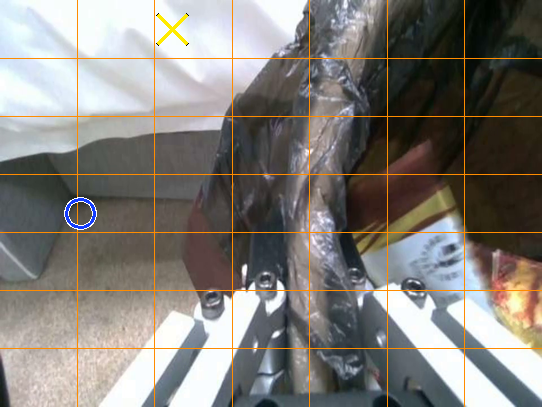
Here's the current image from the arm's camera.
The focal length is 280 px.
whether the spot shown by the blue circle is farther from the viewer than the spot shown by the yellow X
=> Yes
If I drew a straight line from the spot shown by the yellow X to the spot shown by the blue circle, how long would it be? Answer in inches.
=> 18.6
